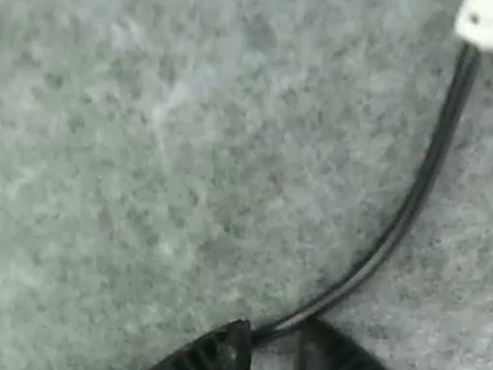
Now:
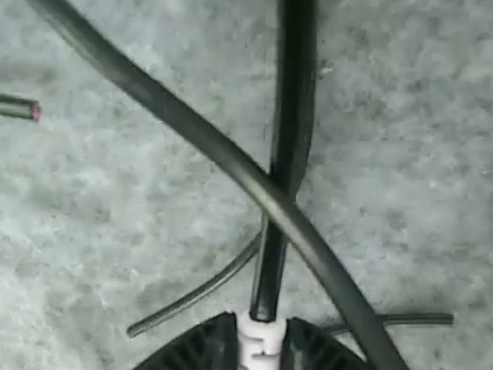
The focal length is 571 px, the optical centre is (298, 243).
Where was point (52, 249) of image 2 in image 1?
out of view
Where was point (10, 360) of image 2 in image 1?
out of view
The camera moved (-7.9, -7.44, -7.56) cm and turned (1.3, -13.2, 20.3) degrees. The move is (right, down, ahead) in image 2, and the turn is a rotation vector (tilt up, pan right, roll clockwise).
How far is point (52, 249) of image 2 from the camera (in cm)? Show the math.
Same point in image 1: out of view, so can't triangulate
Depth by eye ≈ 16.8 cm
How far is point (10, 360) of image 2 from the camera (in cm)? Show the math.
Same point in image 1: out of view, so can't triangulate
Depth by eye ≈ 18.2 cm
